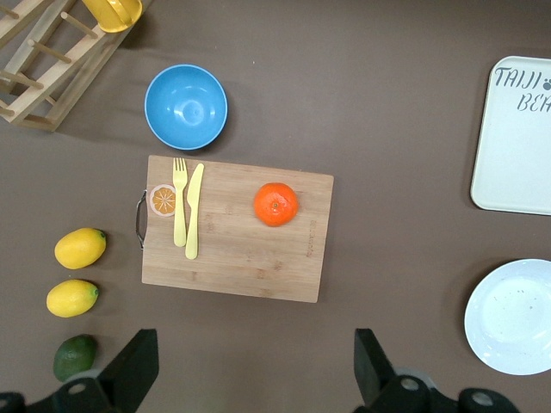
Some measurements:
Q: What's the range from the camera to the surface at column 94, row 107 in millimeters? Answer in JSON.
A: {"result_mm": 592}
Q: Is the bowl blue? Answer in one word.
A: Yes
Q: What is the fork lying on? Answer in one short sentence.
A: The fork is on the wooden cutting board.
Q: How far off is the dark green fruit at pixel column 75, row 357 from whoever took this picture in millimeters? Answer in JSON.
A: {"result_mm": 596}
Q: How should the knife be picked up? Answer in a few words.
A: By the handle, blade pointing away.
